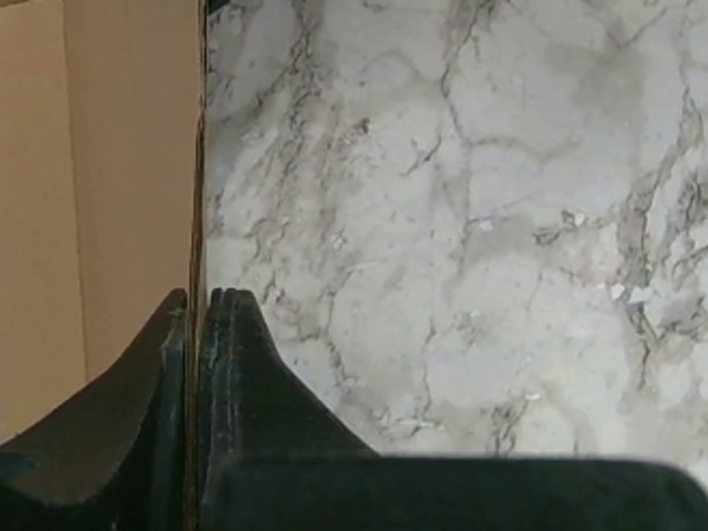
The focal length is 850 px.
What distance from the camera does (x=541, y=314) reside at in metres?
0.412

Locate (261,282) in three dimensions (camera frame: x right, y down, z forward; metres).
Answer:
(-0.044, 0.008, 0.399)

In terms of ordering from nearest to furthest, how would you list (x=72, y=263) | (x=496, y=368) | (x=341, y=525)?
1. (x=341, y=525)
2. (x=72, y=263)
3. (x=496, y=368)

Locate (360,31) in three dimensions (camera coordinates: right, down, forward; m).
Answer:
(0.003, -0.124, 0.442)

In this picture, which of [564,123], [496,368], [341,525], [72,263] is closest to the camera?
[341,525]

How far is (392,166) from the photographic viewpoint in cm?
42.3

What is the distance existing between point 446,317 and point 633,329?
8.8cm

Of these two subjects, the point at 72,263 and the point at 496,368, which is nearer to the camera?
the point at 72,263

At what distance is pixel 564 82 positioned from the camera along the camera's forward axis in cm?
44.6

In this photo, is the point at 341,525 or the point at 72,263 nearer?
the point at 341,525

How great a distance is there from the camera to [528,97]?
442mm

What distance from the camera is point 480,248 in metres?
0.417

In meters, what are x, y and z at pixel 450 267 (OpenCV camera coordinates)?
(0.045, 0.001, 0.413)

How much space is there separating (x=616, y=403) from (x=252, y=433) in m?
0.347

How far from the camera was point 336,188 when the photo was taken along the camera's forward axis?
0.417m

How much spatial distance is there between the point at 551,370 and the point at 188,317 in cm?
30.4

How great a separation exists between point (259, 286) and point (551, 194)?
5.97 inches

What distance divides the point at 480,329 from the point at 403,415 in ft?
0.180

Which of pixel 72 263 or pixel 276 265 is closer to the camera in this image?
pixel 72 263

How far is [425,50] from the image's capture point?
44.3 cm

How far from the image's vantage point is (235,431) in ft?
0.280

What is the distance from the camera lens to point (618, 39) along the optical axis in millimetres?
457

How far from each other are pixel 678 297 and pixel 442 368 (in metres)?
0.120
